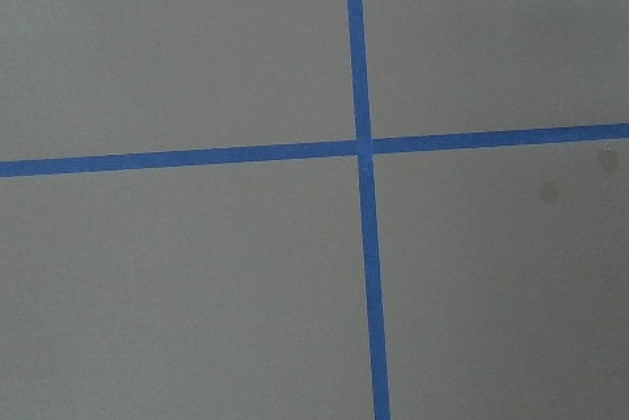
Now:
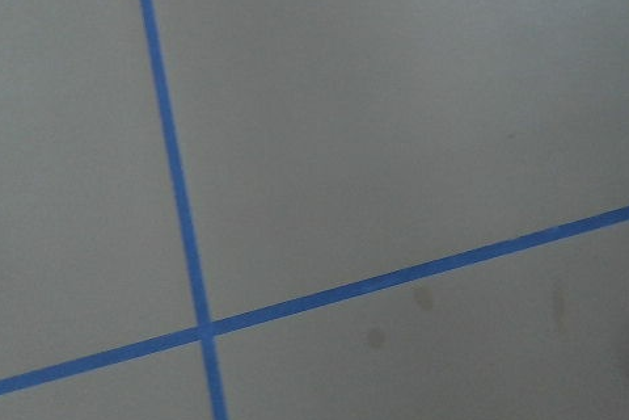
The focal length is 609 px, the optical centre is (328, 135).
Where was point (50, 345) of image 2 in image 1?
[196, 129]
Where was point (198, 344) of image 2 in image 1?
[355, 158]
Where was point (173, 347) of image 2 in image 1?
[327, 157]
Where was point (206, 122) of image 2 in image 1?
out of view
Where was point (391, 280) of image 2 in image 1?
[575, 134]
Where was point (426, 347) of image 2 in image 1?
[600, 211]
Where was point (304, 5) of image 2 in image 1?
out of view
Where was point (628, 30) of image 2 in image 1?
out of view
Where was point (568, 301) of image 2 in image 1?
out of view
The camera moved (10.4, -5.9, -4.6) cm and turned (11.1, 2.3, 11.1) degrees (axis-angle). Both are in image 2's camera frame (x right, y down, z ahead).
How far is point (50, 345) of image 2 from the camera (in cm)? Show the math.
Match in image 1: (196, 129)
Lens distortion: small
Corrected for the turn = (196, 129) rotated by (-11.1, -2.3, -11.1) degrees = (180, 277)
Shift in x = 180 - 50 = 130 px
Pixels from centre = 180 - 328 = -148 px
Depth = (focal length * move right - pixels from centre * move ahead) / shift = (609 * 10.4 - (-148) * (-4.6)) / 130 = (6333.6 - 680.8) / 130 = 5652.8 / 130 = 43.5 cm
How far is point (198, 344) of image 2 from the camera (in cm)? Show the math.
Match in image 1: (355, 158)
Lens distortion: small
Corrected for the turn = (355, 158) rotated by (-11.1, -2.3, -11.1) degrees = (347, 274)
Shift in x = 347 - 198 = 149 px
Pixels from centre = 347 - 328 = 19 px
Depth = (focal length * move right - pixels from centre * move ahead) / shift = (609 * 10.4 - 19 * (-4.6)) / 149 = (6333.6 - (-87.4)) / 149 = 6421 / 149 = 43.1 cm
